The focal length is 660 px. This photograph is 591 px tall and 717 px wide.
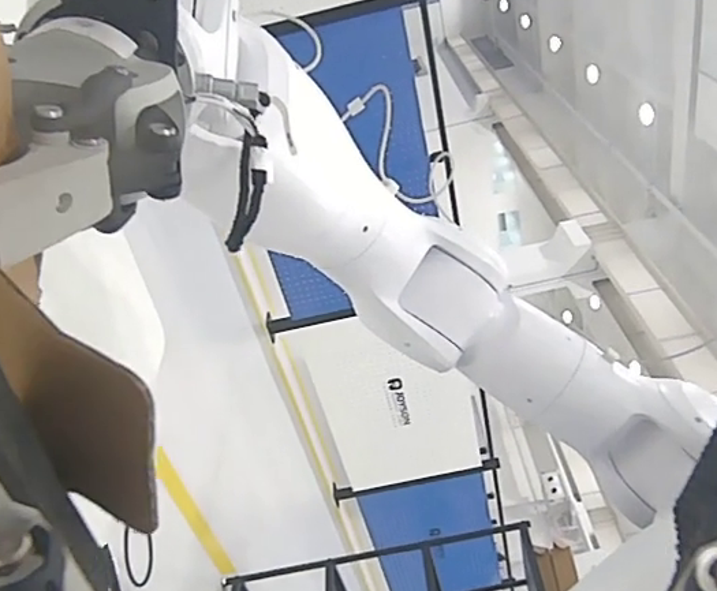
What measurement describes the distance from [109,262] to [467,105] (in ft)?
21.138

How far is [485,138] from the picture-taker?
648.0 centimetres

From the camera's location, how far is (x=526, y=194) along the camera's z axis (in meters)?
6.496

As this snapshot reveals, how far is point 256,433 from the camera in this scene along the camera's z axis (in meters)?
3.036

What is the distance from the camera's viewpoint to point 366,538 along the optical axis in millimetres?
4029

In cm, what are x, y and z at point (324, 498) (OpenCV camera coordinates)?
(-21.6, 127.0, 400.5)

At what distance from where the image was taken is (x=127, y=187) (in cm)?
20.8

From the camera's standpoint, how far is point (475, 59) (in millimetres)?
7064

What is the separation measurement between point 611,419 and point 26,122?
512 mm

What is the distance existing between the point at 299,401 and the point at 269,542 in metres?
1.160

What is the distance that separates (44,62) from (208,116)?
9.4 centimetres

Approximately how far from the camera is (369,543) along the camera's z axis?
4.023 m

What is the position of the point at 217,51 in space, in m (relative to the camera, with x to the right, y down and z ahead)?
(-0.069, -0.120, 0.338)

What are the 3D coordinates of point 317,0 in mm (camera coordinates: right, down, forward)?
(-167, -1206, 2822)

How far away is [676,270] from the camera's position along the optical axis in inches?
216.73

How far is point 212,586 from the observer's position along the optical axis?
2155 mm
